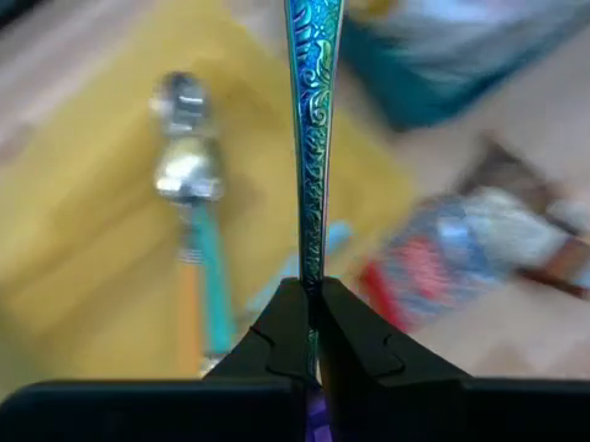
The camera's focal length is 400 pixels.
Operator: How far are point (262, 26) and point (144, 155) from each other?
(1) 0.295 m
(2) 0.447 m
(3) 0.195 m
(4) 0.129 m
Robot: 4
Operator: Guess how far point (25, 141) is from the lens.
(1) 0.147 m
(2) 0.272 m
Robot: 2
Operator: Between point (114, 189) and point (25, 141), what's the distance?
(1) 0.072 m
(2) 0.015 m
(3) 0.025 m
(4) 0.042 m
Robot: 1
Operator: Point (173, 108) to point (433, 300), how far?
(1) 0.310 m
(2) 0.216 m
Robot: 2
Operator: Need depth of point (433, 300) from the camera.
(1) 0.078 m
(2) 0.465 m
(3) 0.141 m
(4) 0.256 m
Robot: 4
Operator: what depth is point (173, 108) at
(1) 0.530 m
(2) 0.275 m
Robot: 2
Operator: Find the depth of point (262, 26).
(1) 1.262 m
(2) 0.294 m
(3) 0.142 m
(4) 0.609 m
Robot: 2
